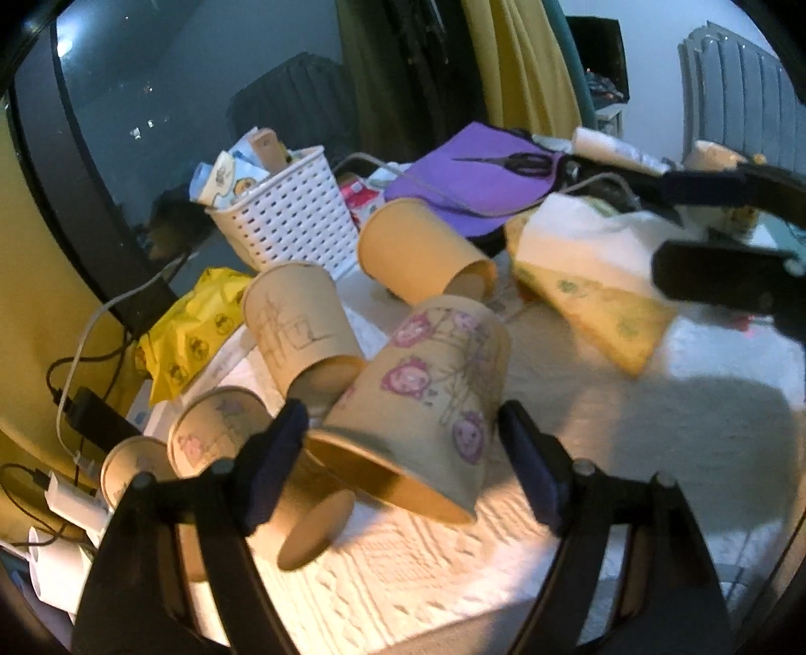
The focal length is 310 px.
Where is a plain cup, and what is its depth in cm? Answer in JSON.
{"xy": [422, 251], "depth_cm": 18.4}
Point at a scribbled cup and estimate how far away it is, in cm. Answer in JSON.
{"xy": [301, 322], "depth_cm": 17.0}
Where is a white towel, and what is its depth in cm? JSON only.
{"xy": [629, 418], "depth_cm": 12.8}
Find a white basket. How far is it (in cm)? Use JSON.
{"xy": [286, 216], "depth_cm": 22.4}
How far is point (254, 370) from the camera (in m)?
0.24
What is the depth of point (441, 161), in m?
0.32
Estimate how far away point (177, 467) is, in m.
0.12
